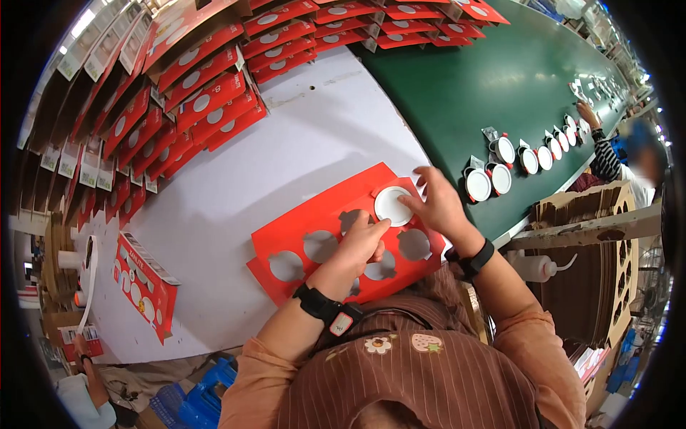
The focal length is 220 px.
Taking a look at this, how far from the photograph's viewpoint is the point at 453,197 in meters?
0.347

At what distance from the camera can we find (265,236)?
0.399m

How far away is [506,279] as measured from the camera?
0.884 ft

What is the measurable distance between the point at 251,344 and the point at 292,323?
2.83 inches

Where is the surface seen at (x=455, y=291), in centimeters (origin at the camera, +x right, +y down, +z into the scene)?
(26.9, 17.1, 46.6)

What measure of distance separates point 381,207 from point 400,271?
12.9 cm

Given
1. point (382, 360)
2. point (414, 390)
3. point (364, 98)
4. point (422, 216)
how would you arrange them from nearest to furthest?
point (414, 390), point (382, 360), point (422, 216), point (364, 98)

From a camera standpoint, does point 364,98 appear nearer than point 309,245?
No

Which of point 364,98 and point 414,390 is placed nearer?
point 414,390

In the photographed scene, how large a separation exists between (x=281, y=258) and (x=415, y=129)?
44.4 cm

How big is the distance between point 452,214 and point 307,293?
0.258 meters

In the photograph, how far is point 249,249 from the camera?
0.476 metres

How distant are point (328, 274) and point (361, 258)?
55 millimetres

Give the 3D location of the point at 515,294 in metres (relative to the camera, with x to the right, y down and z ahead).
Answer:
(0.273, 0.117, 0.255)

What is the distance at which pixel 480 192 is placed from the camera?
1.434 ft

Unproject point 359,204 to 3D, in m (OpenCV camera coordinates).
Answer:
(0.029, -0.030, 0.401)

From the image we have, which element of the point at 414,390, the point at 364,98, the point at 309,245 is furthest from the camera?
the point at 364,98

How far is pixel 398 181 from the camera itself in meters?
0.414

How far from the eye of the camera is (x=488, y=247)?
0.306 metres

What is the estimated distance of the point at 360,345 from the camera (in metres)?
0.224

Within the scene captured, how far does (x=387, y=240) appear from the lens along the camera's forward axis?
0.402 m

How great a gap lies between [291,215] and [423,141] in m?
0.361
